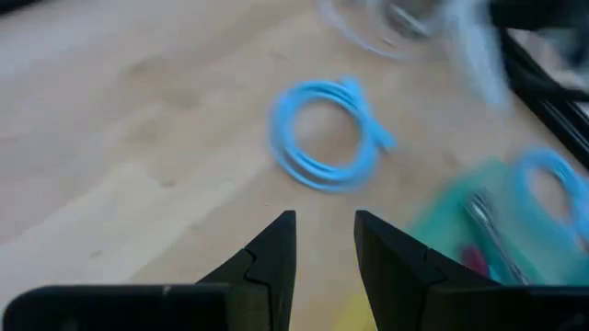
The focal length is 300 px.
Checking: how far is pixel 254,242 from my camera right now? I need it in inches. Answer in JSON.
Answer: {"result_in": 3.1}
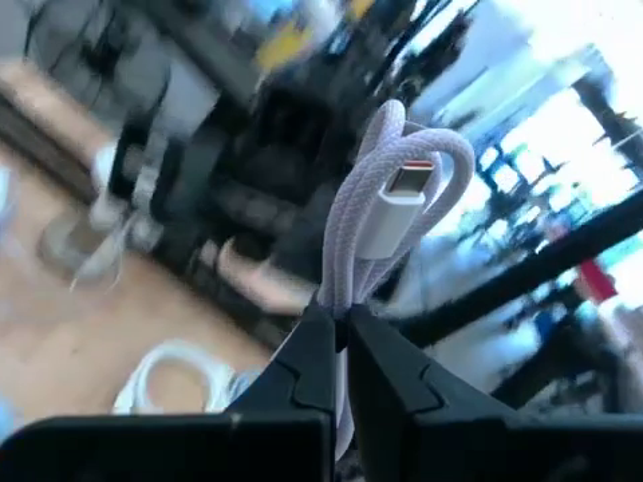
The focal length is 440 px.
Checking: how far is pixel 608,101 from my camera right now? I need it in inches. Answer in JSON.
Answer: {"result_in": 133.2}
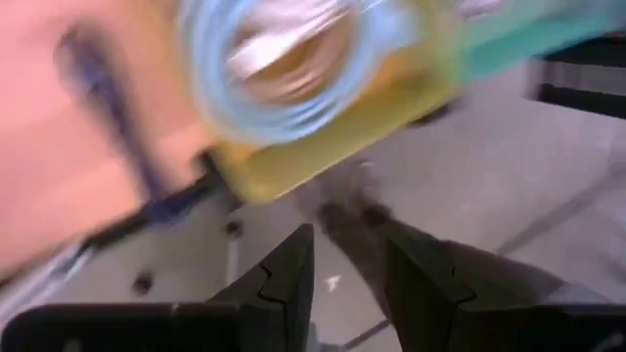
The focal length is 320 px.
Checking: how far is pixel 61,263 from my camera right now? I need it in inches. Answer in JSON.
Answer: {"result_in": 9.7}
